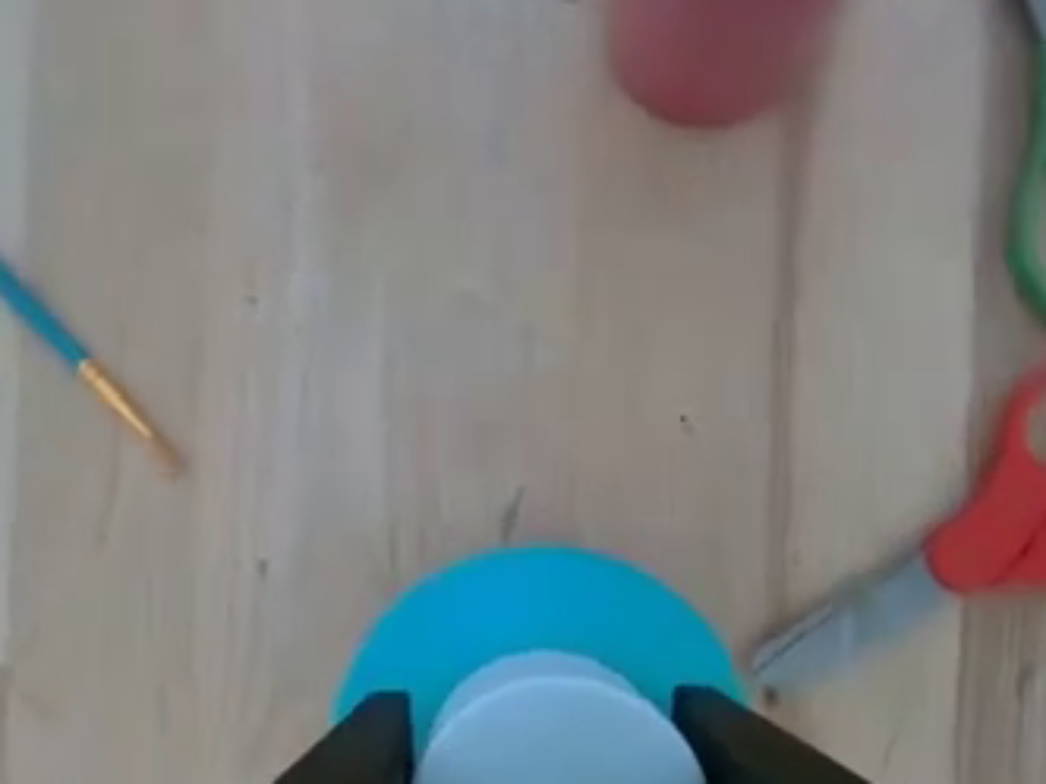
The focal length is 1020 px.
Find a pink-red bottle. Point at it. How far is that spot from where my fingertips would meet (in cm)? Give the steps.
Where the fingertips would meet: pixel (531, 724), depth ≈ 11.0 cm
Pink-red bottle: pixel (719, 29), depth ≈ 20.5 cm
Ahead = object depth − fingertip depth = 20.5 − 11.0 = 9.5 cm
Right of the fingertips ≈ 4.7 cm
Down from the fingertips ≈ -12.3 cm
Distance = √(ahead² + right² + down²) = √(9.5² + 4.7² + (-12.3)²) = 16.2 cm
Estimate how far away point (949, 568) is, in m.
0.240
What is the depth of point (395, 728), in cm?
9.5
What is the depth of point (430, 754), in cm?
9.0
